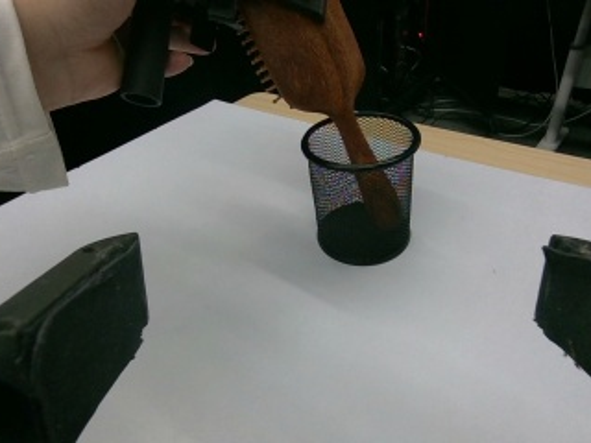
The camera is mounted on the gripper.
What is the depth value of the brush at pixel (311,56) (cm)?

About 27.7 centimeters.

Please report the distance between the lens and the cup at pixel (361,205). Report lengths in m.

About 0.299 meters.

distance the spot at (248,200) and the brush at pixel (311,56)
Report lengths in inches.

About 7.5 inches.

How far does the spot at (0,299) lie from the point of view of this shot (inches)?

About 14.2 inches.

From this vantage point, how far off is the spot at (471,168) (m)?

About 0.425 meters.

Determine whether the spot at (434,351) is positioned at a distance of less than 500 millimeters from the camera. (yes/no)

Yes.

